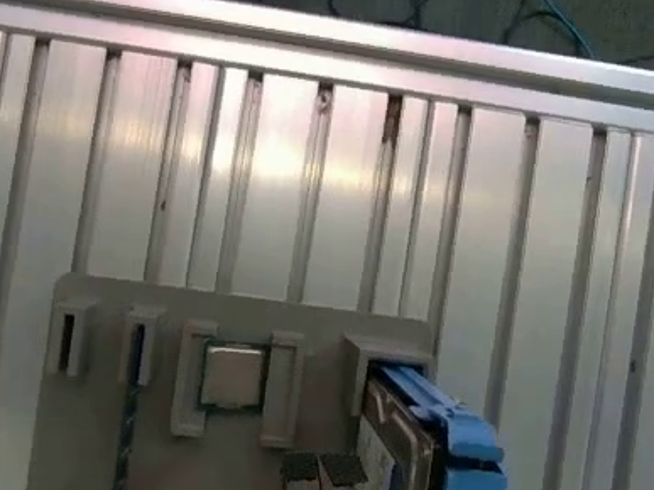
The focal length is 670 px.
> Which wording, closer to or farther from, turns 'the disk is ___ the lens than the small square chip at (232, 375)' into a correct statement?
closer to
> Would `dist(the small square chip at (232, 375)) < dist(the disk)` evaluate to true, with dist measured from the camera?
no
> Leave the rightmost of the two items and take the other. Which one gets taken, the disk or the small square chip at (232, 375)?
the small square chip
> Which should a helper touch first if told to work through the objects from left to right in this photo, the small square chip at (232, 375) or the disk?
the small square chip
